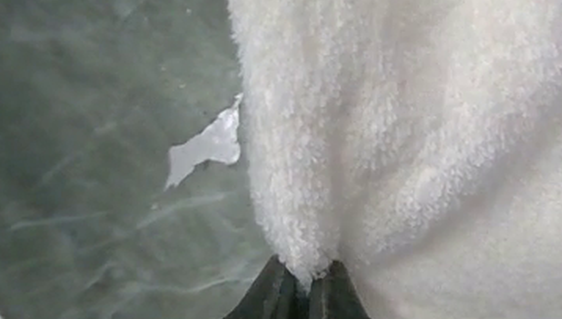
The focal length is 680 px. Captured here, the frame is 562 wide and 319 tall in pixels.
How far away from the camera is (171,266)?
0.242m

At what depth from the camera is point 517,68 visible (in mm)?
153

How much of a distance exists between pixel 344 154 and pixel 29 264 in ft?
0.577

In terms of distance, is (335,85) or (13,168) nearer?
(335,85)

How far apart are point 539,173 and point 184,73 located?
12.1cm

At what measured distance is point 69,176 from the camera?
0.260m

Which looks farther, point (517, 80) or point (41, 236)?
point (41, 236)

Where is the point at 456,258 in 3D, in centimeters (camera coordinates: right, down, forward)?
(4.5, 2.5, 16.9)

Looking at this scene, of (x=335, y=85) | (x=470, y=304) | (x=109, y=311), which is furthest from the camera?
(x=109, y=311)

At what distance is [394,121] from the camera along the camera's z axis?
153 mm

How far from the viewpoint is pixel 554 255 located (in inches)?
6.38

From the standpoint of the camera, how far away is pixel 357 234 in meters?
0.158

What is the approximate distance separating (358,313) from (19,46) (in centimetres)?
20.4

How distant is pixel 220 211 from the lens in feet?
0.751

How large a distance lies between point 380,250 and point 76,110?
0.140m

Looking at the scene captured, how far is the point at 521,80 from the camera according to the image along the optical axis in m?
0.153

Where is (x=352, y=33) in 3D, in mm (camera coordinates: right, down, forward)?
(16, -27, 150)

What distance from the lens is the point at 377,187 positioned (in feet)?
0.511

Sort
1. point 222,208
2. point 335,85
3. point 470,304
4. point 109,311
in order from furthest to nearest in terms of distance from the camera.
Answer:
point 109,311, point 222,208, point 470,304, point 335,85

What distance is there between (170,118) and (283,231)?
0.107 meters

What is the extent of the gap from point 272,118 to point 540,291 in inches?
3.25

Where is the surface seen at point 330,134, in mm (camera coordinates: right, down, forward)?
(11, -5, 146)
